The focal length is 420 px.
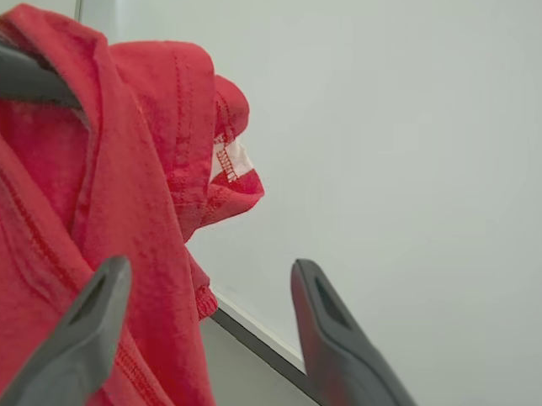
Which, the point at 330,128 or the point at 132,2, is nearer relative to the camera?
the point at 330,128

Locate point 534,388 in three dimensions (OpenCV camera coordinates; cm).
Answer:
(37.5, 26.5, 60.6)

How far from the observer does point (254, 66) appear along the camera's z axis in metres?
0.822

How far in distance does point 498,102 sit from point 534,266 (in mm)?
227

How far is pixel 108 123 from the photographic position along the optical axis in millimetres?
124

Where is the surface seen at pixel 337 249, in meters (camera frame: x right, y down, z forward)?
(0.117, 0.084, 0.764)

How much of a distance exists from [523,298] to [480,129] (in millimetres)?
243

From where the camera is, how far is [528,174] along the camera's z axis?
59.0cm

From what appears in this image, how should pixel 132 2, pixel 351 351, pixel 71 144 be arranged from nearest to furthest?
1. pixel 351 351
2. pixel 71 144
3. pixel 132 2

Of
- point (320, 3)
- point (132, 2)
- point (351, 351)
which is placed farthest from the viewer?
point (132, 2)

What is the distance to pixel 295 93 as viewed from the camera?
0.776m

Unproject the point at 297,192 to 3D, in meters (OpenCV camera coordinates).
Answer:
(0.047, -0.020, 0.796)

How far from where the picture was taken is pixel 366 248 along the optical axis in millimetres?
732

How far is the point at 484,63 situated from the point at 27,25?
61.7cm

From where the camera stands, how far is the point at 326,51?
0.735 m

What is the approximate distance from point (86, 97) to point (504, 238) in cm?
62.4

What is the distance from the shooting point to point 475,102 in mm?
618

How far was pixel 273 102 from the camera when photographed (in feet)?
2.645

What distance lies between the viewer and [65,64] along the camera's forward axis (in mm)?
122

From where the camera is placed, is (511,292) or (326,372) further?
(511,292)

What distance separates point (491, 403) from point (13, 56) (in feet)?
2.466

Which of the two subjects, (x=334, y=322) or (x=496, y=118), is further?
(x=496, y=118)

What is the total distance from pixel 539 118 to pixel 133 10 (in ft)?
2.581
